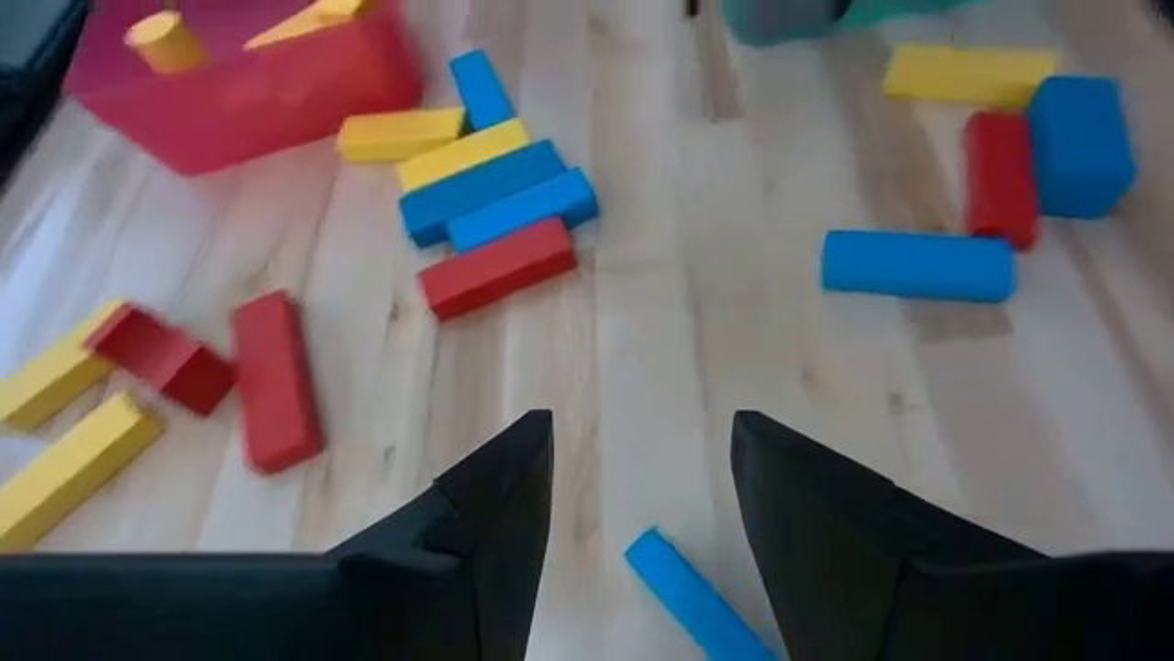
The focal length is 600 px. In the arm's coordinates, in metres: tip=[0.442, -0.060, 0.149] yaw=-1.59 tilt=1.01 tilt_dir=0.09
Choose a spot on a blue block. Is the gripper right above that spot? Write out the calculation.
Blue block: pixel (688, 597)
Where the gripper would land: (679, 590)
Error right in the picture ≈ 0.003 m
Error up in the picture ≈ -0.003 m
Picture right, in the arm's axes = (cos(yaw), sin(yaw)) = (cos(-1.59), sin(-1.59)) = (-0.019, -1.000)
Picture up, in the arm's axes = (-sin(yaw), cos(yaw)) = (1.000, -0.019)
Move = error right × picture right + error up × picture up = 0.003 × (-0.019, -1.000) + (-0.003) × (1.000, -0.019) = (-0.003, -0.003) m
Goal = tip + move = (0.442, -0.060) + (-0.003, -0.003) = (0.439, -0.063) m
Length of the move = √((-0.003)² + (-0.003)²) = 0.004 m
Lined up (within 0.02 m)? 0.004 < 0.02, so yes
